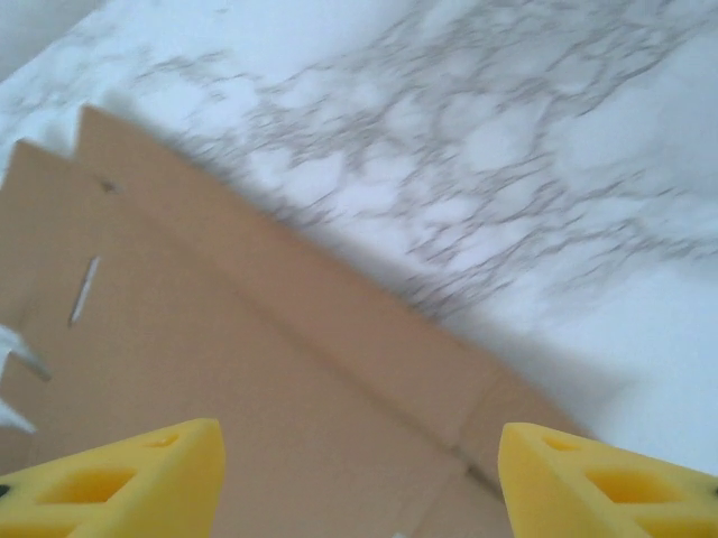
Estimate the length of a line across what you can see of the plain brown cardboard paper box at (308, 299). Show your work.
True size ≈ 4.5 cm
Edge pixels: (289, 326), (338, 261)
Size in the image = √((338 − 289)² + (326 − 261)²) = 81 px
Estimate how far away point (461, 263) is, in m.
0.194
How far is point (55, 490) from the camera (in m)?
0.065
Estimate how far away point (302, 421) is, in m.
0.231
